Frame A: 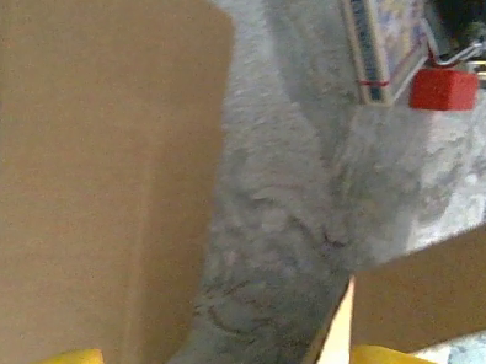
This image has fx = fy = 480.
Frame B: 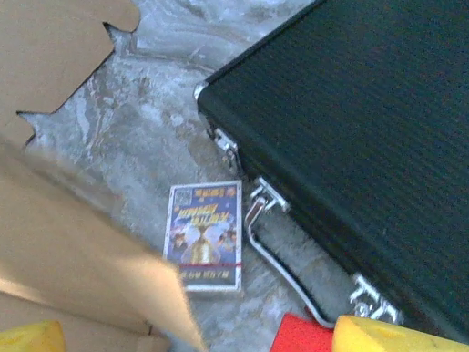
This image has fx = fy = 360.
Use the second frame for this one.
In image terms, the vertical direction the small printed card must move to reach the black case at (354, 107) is up.
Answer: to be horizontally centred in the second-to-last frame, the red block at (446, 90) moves left.
